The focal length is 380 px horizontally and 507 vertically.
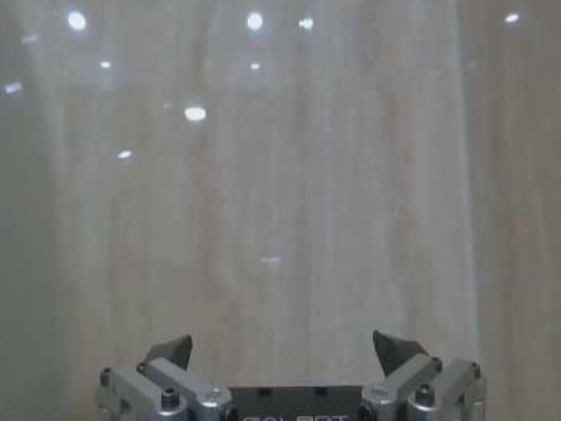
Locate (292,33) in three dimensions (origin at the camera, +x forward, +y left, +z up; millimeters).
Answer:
(554, -18, 191)

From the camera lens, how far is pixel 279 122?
1.760ft

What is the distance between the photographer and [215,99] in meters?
0.530

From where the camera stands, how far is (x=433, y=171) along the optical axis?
548 millimetres

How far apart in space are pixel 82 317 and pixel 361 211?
396 millimetres

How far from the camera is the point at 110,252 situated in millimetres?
501

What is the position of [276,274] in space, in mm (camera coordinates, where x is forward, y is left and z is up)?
(519, 6, -67)

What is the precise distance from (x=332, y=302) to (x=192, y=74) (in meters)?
0.308

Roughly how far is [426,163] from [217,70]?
12.28 inches

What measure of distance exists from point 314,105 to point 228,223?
176mm

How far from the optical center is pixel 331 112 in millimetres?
546

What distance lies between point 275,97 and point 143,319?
29.3 cm

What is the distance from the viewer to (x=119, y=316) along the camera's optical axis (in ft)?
1.626

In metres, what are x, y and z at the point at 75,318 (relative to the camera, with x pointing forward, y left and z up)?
(0.482, 0.270, -0.107)

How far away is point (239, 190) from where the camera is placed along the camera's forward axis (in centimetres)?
52.1

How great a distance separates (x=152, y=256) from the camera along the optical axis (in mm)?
505

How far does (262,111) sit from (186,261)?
7.41 inches

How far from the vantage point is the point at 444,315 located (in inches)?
21.34
